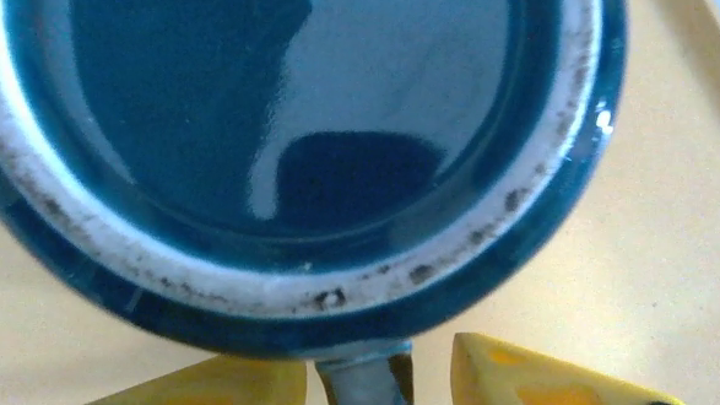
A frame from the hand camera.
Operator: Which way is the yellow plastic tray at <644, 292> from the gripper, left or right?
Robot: Right
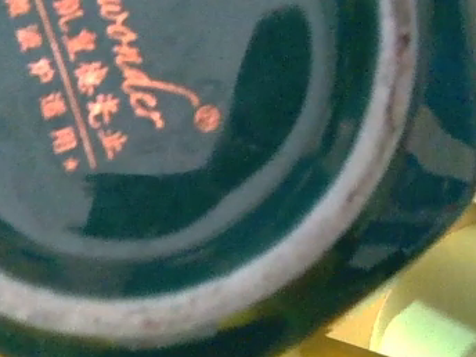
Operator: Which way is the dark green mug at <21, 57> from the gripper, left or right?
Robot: Left
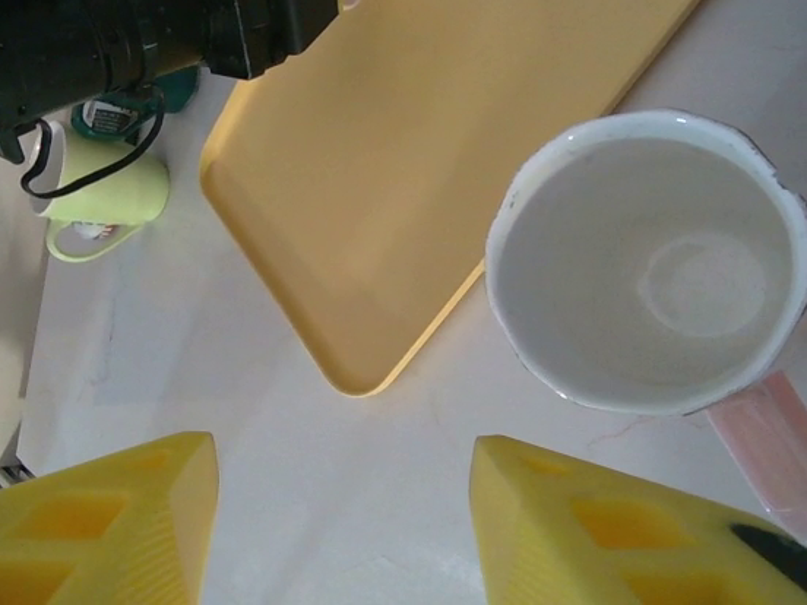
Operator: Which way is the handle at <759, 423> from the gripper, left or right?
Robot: Right
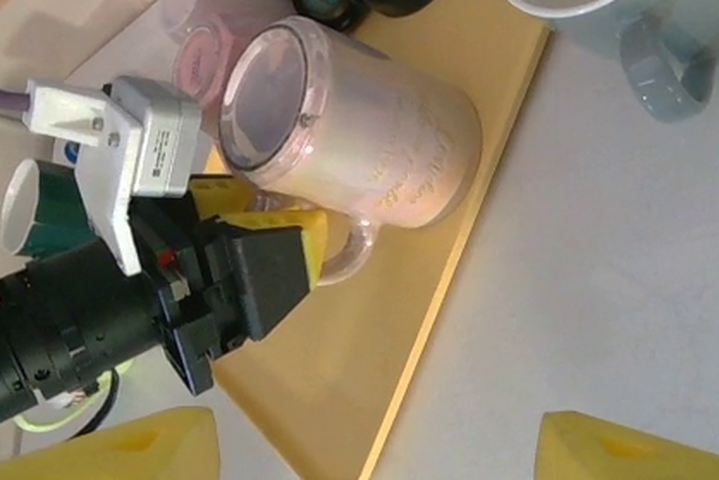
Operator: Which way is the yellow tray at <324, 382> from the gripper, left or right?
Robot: Left
